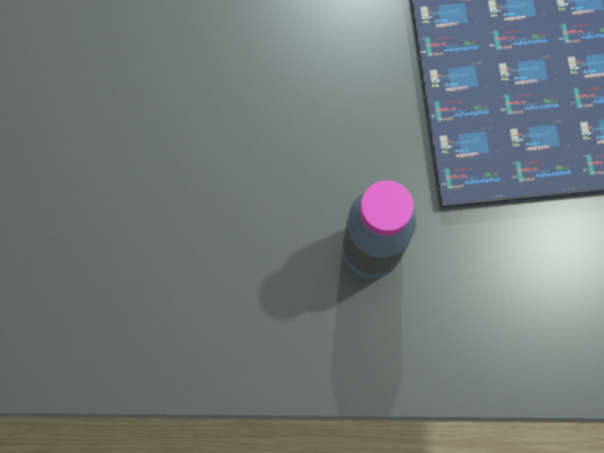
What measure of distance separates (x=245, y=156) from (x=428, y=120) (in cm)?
13.5

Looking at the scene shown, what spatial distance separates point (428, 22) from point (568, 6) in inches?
4.08

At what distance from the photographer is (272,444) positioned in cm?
125.3

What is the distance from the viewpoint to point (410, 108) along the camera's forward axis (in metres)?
0.664

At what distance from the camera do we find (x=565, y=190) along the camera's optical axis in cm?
63.5

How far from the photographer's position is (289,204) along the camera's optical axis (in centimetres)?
64.5

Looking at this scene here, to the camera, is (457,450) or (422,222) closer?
(422,222)

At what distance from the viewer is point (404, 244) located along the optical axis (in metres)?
0.558

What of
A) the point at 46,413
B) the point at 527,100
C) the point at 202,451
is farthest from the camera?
the point at 202,451

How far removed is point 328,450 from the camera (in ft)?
4.105

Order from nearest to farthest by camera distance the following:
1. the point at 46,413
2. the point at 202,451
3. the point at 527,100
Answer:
the point at 46,413 < the point at 527,100 < the point at 202,451

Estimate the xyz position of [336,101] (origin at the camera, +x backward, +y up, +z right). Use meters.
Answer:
(-0.665, 0.091, 0.025)

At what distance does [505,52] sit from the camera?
660 millimetres

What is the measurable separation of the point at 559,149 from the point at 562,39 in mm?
85

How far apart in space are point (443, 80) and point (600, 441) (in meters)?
0.785

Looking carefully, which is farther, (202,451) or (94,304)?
(202,451)

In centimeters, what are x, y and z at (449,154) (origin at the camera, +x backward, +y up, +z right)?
(-64.1, 5.1, 10.4)

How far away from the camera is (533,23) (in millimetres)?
666

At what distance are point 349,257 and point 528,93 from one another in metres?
0.179

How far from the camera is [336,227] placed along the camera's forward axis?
641 millimetres

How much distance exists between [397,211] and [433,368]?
0.141 metres

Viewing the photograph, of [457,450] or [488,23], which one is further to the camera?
[457,450]

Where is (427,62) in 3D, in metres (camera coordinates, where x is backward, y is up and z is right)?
(-0.658, 0.118, 0.090)
